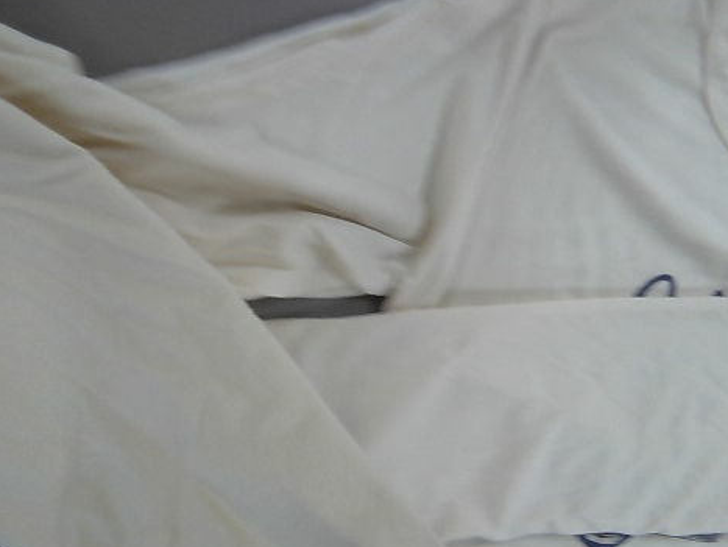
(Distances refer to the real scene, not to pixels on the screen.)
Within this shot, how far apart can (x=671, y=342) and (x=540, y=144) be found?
0.134 metres

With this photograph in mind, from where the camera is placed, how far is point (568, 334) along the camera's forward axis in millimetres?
372

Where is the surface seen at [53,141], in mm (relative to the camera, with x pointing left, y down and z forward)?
(100, -43, 241)

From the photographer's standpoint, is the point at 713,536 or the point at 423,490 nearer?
the point at 423,490

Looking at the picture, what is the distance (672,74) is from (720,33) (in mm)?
36

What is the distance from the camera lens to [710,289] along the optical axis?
407mm

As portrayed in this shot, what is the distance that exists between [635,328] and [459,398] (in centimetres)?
11.5

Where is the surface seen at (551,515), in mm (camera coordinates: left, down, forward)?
(-96, 124, 363)

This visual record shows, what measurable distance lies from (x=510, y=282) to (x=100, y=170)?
203 mm

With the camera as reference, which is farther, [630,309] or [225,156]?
[630,309]

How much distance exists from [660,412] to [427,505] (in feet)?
0.479

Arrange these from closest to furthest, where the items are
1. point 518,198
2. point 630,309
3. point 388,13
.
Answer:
point 388,13
point 518,198
point 630,309

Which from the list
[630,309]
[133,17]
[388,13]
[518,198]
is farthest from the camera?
[630,309]

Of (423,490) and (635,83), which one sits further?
(635,83)

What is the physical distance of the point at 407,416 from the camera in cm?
33.1

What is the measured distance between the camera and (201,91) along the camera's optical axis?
0.286 m

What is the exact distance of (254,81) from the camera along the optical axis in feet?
0.965

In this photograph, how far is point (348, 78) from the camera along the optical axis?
0.314 m

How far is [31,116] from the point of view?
0.256 m

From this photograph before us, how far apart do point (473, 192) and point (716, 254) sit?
0.156 m

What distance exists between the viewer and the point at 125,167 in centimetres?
27.6

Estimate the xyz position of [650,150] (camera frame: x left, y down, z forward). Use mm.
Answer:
(-153, -66, 382)

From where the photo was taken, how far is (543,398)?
360 millimetres
